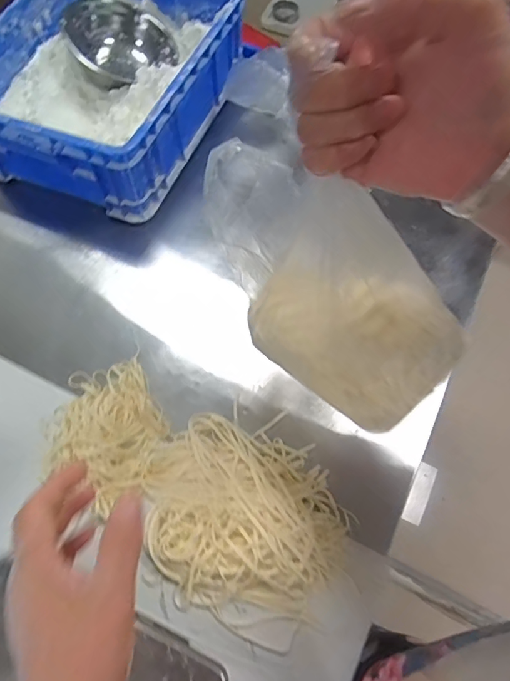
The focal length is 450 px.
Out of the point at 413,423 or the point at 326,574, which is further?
the point at 413,423

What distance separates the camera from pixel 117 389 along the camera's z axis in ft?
1.832

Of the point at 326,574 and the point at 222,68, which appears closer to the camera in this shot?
the point at 326,574

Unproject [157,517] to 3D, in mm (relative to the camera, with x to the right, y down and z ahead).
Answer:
(-107, 194, 480)

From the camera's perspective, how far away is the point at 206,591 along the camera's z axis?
0.464m

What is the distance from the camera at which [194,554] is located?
46.5 cm

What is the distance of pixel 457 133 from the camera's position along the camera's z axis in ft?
0.731

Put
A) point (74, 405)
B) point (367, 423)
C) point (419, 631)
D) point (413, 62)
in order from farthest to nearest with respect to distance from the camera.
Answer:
point (419, 631)
point (74, 405)
point (367, 423)
point (413, 62)

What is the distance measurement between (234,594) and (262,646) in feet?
0.185

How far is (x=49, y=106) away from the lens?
2.454 feet

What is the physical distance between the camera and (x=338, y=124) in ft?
0.766

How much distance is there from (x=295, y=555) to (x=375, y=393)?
0.238m

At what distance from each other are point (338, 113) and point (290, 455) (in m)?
0.399

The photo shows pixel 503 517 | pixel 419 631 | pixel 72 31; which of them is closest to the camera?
pixel 72 31

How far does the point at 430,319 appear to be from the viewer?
1.102 feet

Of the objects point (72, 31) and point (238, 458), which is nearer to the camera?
point (238, 458)

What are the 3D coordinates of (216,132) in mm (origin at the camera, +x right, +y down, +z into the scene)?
(-70, -371, 832)

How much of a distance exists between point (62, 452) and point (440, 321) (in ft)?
1.408

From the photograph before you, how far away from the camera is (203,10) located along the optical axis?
0.822 metres

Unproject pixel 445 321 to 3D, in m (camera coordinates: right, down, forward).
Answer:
(0.139, -0.013, 0.338)

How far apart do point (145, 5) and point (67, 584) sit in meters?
0.947

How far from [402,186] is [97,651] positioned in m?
0.280

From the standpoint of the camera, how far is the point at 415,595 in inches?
46.72
